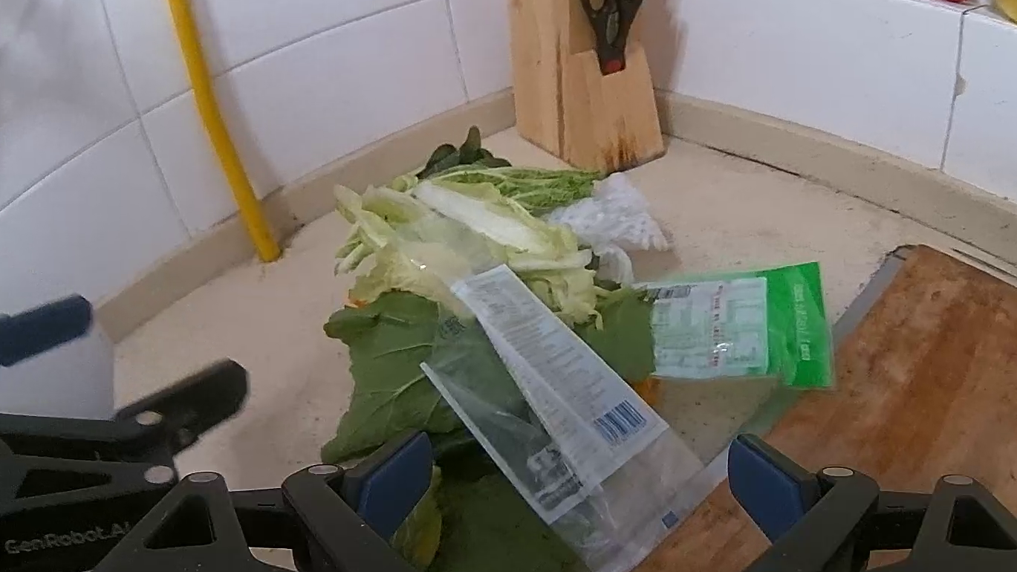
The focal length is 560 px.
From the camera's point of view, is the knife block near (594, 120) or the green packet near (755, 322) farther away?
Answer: I'd go with the knife block.
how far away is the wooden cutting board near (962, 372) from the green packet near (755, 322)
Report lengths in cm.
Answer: Just about 11.2 centimetres.
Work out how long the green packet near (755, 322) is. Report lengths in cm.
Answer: Around 8.1 centimetres, longest side.
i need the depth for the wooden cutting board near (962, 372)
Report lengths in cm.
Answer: The wooden cutting board near (962, 372) sits about 22.6 centimetres away.
